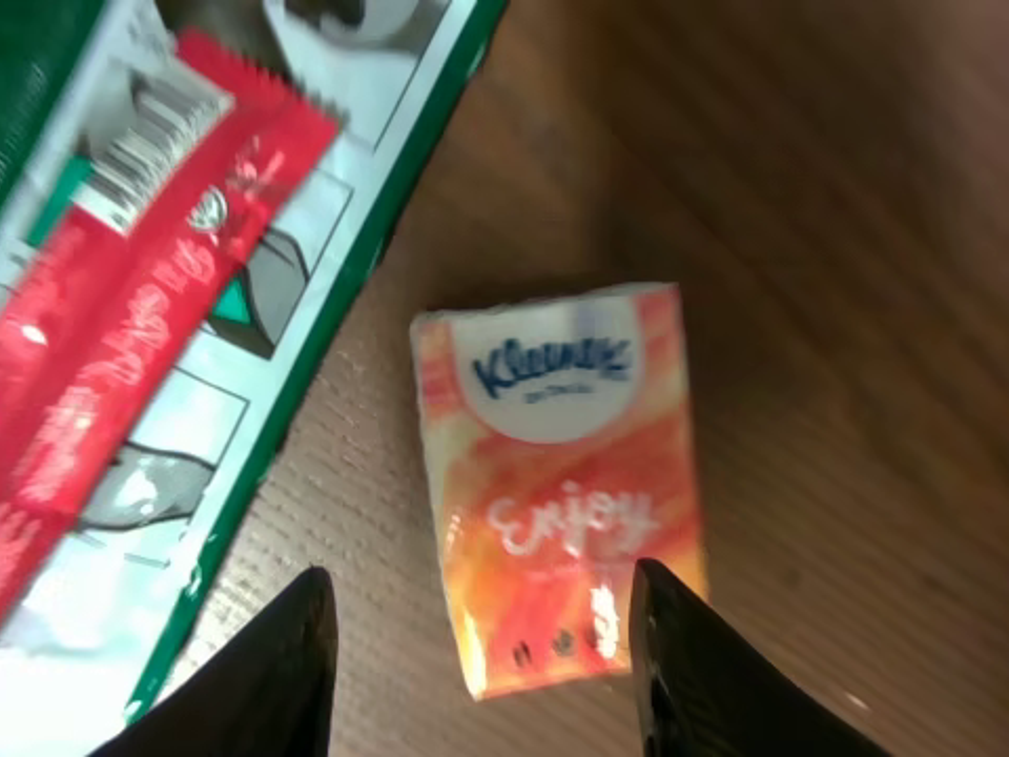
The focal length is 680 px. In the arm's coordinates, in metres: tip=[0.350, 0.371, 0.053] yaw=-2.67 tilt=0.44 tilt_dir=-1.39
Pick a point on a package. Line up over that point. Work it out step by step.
Package: pixel (549, 377)
Where the gripper would land: (447, 563)
Gap right in the picture ≈ 0.019 m
Gap up in the picture ≈ 0.034 m
Picture right, in the arm's axes = (cos(yaw), sin(yaw)) = (cos(-2.67), sin(-2.67)) = (-0.891, -0.454)
Picture up, in the arm's axes = (-sin(yaw), cos(yaw)) = (0.454, -0.891)
Move = gap right · picture right + gap up · picture up = 0.019 · (-0.891, -0.454) + 0.034 · (0.454, -0.891) = (-0.001, -0.039) m
New position = tip + move = (0.350, 0.371) + (-0.001, -0.039) = (0.349, 0.332) m
Length of the move = √((-0.001)² + (-0.039)²) = 0.039 m
Lined up already (within 0.02 m)? 0.039 ≥ 0.02, so no
